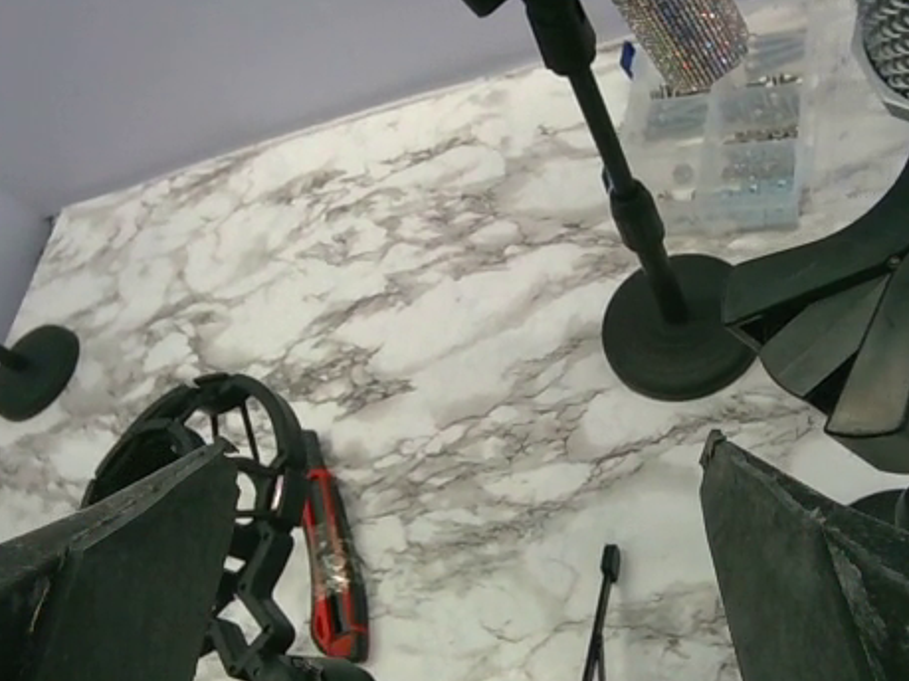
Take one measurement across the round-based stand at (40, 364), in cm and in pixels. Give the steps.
Physical span ≈ 10.6 cm
Endpoints: (4, 418), (64, 329)
Apparent span = √((64 - 4)² + (418 - 329)²) = 107 px
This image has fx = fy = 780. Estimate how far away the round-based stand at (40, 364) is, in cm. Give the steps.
Depth = focal length · physical span / apparent span = 780 · 10.6 / 107 = 77.3 cm
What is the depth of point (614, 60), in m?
0.693
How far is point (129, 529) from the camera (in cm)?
10.7
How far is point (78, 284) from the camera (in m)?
0.870
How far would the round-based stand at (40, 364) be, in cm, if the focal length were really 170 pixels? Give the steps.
Depth = focal length · physical span / apparent span = 170 · 10.6 / 107 = 16.8 cm
